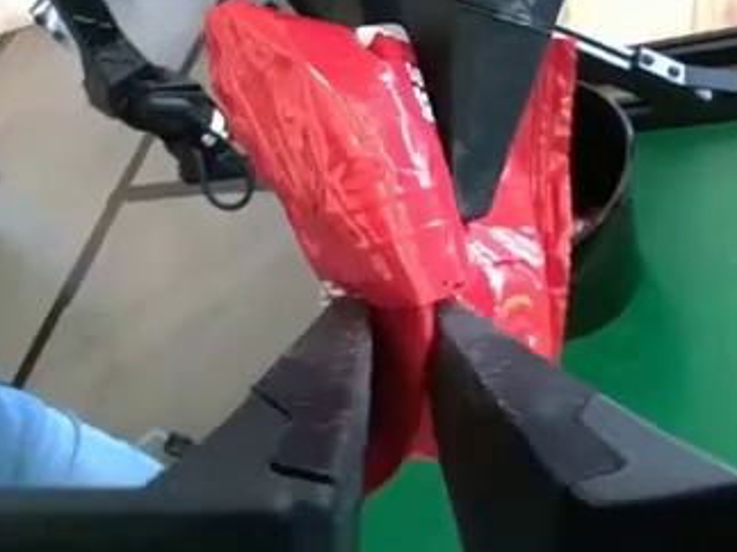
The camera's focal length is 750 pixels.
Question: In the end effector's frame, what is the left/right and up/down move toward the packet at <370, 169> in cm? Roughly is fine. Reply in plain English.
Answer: 1 cm to the left and 3 cm up, roughly.

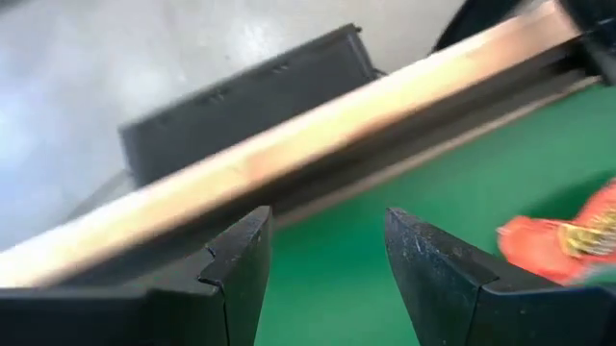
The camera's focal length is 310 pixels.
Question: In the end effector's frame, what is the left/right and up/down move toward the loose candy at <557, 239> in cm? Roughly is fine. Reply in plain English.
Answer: 10 cm to the right and 2 cm down, roughly.

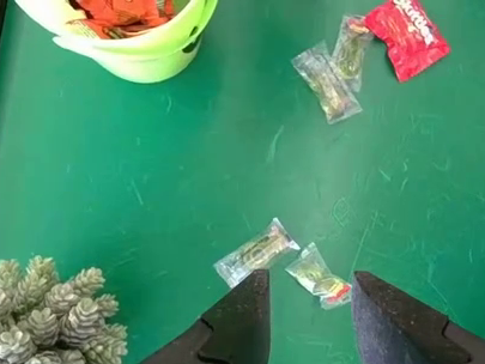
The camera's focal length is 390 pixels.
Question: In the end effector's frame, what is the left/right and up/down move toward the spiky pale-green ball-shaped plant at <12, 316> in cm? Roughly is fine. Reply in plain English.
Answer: 19 cm to the left and 10 cm down, roughly.

